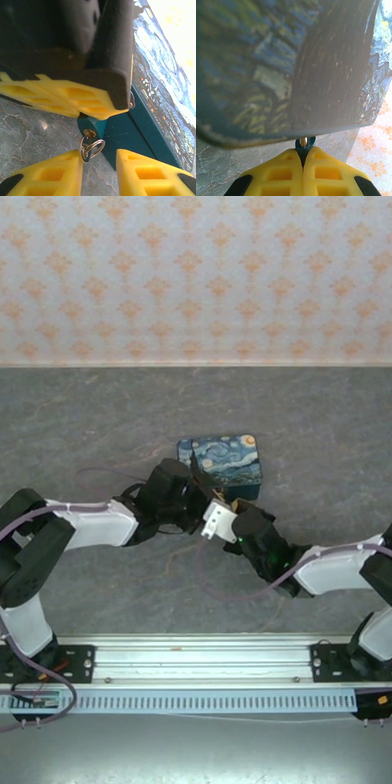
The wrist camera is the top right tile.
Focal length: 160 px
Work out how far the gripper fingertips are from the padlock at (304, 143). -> About 11 mm
